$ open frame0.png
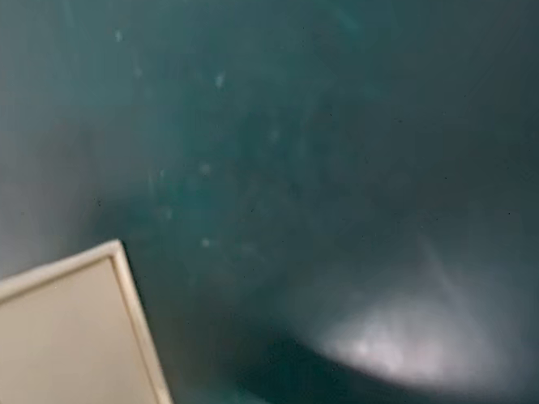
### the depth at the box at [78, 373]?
100mm

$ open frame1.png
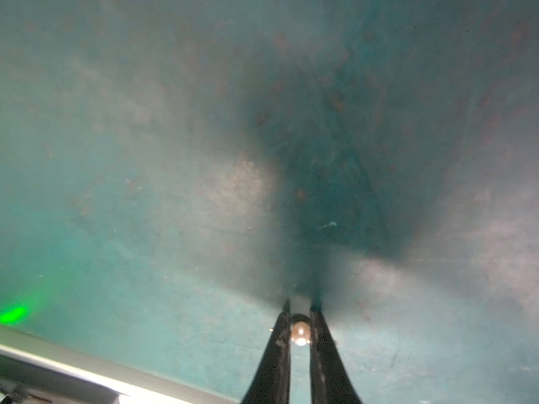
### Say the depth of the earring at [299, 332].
91mm

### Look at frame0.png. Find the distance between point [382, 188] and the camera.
79mm

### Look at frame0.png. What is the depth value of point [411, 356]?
82mm

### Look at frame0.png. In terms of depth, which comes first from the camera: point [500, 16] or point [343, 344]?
point [500, 16]

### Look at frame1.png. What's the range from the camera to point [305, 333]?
91mm

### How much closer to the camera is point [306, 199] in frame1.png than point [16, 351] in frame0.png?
25mm

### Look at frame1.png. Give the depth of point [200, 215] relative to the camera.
78mm

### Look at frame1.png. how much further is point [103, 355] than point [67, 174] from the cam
65mm

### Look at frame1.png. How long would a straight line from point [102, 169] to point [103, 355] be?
125mm

